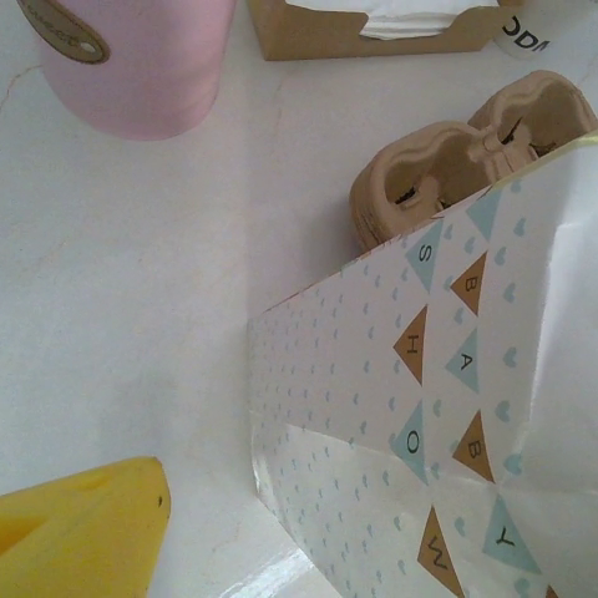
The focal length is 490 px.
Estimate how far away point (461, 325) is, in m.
0.088
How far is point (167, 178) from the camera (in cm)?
31.1
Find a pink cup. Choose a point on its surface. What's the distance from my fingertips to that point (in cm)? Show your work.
Where the fingertips would meet: pixel (370, 480), depth ≈ 9.4 cm
Pink cup: pixel (150, 81), depth ≈ 25.3 cm
Ahead = object depth - fingertip depth = 25.3 - 9.4 = 15.9 cm
Right of the fingertips ≈ -11.2 cm
Down from the fingertips ≈ -14.8 cm
Total distance = sqrt(ahead^2 + right^2 + down^2) = sqrt(15.9^2 + (-11.2)^2 + (-14.8)^2) = 24.4 cm
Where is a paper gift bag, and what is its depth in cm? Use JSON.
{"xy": [440, 411], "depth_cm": 9.0}
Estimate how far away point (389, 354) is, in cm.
11.4
